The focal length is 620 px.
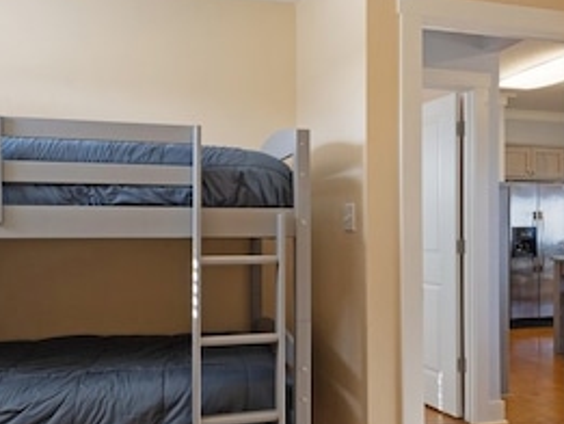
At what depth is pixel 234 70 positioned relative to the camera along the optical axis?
11.4 ft

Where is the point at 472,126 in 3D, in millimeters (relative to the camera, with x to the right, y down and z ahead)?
(1187, -527, 3760)

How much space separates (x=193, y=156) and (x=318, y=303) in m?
1.19

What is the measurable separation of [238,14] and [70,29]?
2.91ft

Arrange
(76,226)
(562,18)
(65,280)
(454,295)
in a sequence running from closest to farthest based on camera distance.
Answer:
(76,226), (562,18), (65,280), (454,295)

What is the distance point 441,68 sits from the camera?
3.76m

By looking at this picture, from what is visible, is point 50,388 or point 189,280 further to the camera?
point 189,280

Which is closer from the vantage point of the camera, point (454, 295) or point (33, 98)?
point (33, 98)

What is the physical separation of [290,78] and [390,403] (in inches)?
76.4

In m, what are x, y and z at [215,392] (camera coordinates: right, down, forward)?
(-0.23, 0.65, 2.22)

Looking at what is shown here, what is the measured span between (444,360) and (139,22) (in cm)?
270

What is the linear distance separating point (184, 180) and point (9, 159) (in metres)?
0.57

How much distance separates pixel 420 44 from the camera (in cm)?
246

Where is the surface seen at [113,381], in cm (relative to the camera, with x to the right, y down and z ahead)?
(-58, 60, 221)

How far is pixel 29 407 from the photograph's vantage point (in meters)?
2.10

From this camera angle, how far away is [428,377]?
161 inches

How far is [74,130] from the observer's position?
2107 mm

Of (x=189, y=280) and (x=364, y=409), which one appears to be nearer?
(x=364, y=409)

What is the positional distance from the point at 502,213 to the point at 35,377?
294 centimetres

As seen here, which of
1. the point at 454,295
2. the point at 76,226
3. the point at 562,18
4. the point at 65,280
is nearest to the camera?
the point at 76,226

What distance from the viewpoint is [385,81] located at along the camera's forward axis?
2.43 meters

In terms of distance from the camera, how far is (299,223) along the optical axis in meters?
2.28

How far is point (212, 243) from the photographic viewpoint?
11.1ft
